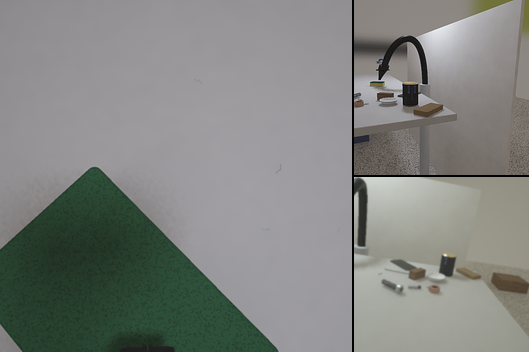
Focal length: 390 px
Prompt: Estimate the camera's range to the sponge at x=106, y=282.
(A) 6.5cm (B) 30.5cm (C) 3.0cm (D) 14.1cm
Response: D

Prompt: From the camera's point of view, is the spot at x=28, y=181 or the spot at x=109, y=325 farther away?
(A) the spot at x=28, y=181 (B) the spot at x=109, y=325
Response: A

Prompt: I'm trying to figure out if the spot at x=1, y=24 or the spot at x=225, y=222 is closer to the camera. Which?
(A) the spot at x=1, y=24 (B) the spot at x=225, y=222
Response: B

